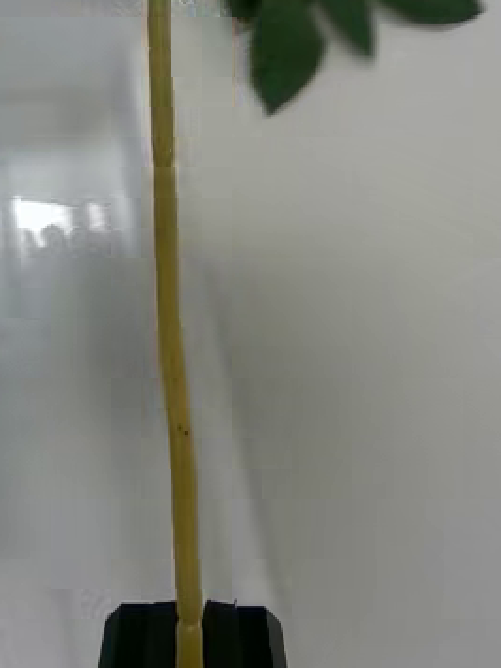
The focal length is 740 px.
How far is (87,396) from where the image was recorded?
0.993ft

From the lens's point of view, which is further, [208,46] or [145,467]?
[208,46]

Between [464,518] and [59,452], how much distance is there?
0.583 ft

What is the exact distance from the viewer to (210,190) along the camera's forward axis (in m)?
0.35

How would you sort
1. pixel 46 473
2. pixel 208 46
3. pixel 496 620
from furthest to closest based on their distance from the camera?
pixel 208 46 → pixel 496 620 → pixel 46 473

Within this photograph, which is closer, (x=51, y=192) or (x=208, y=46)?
(x=51, y=192)

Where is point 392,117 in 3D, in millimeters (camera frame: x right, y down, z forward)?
(77, -118, 397)

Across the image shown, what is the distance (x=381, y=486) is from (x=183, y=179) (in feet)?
0.55

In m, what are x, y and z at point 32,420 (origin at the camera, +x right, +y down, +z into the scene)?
(-0.086, 0.034, 0.293)

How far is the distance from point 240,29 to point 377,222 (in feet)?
0.42

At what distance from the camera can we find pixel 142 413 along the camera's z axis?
311 millimetres

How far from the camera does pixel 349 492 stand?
0.33 metres

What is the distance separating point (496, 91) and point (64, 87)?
0.25 m

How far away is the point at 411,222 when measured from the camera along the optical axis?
380 millimetres

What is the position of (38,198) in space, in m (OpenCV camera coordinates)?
(-0.095, -0.061, 0.321)

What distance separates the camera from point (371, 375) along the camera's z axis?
34.8cm

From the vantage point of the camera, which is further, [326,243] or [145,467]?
[326,243]

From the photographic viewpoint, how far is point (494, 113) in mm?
418

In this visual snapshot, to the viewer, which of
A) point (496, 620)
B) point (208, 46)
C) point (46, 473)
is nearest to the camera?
point (46, 473)

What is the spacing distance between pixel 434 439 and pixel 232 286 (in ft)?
0.38

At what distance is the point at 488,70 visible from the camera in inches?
16.83

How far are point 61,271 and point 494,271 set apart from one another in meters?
0.22

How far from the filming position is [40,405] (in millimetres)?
296
